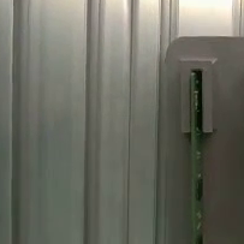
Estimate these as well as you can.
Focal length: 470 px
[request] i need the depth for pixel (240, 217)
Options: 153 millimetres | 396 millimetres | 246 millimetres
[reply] 246 millimetres
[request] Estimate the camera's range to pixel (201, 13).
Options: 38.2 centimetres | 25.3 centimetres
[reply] 25.3 centimetres
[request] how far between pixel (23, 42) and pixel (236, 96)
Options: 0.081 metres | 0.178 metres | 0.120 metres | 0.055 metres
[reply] 0.120 metres
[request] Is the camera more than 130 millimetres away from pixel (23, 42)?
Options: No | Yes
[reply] Yes
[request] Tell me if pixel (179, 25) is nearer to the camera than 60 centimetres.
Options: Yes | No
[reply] Yes
